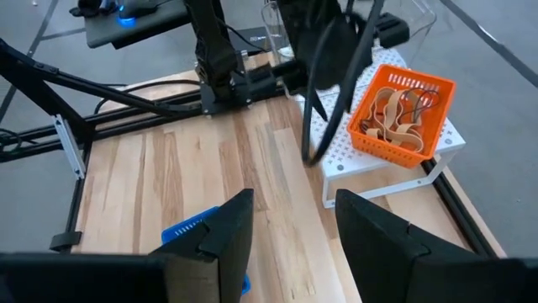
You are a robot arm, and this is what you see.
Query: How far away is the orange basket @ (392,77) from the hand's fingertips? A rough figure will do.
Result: 17 inches
